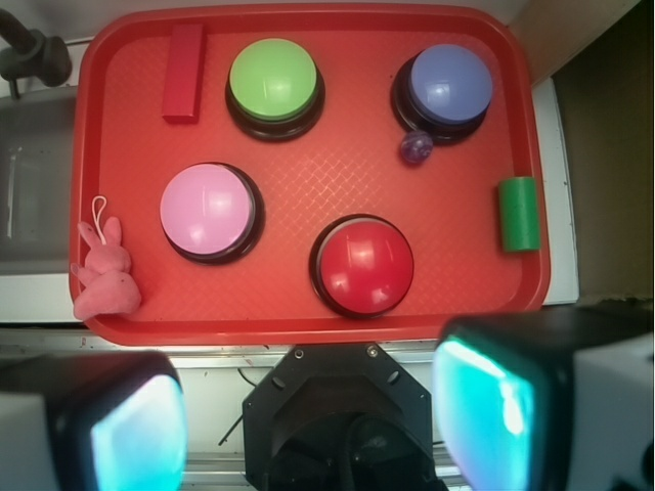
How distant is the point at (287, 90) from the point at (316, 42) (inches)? 3.1 inches
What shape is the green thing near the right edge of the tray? It is a cylinder.
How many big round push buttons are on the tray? There are four round push buttons on the tray.
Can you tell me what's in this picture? A red tray holds colorful dome-topped buttons, a pink plush bunny, a small purple ball, and a red and a green block, with parts of a gripper visible at the bottom.
